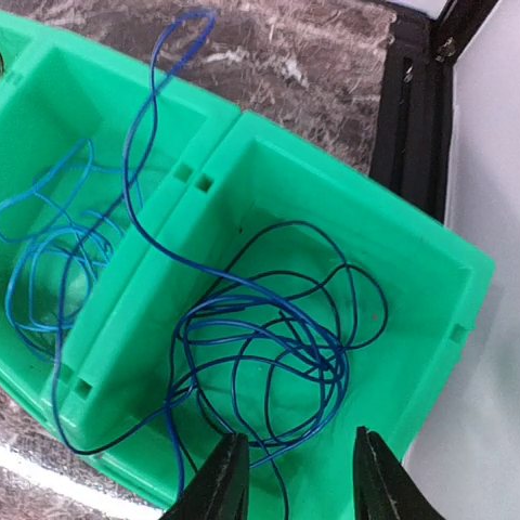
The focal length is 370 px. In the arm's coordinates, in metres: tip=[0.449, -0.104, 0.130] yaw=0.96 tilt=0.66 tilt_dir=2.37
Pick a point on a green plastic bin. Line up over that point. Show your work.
Green plastic bin: pixel (262, 178)
Going straight down, the gripper lands at: (278, 393)
Offset right in the image ≈ -0.011 m
Offset up in the image ≈ 0.102 m
Image right, in the arm's axes = (cos(yaw), sin(yaw)) = (cos(0.96), sin(0.96)) = (0.574, 0.819)
Image up, in the arm's axes = (-sin(yaw), cos(yaw)) = (-0.819, 0.574)
Move = offset right × image right + offset up × image up = -0.011 × (0.574, 0.819) + 0.102 × (-0.819, 0.574) = (-0.090, 0.050) m
Target = tip + move = (0.449, -0.104) + (-0.090, 0.050) = (0.359, -0.054) m
Distance to move = √((-0.090)² + 0.050²) = 0.103 m
Lined up already (within 0.02 m)? 0.103 ≥ 0.02, so no
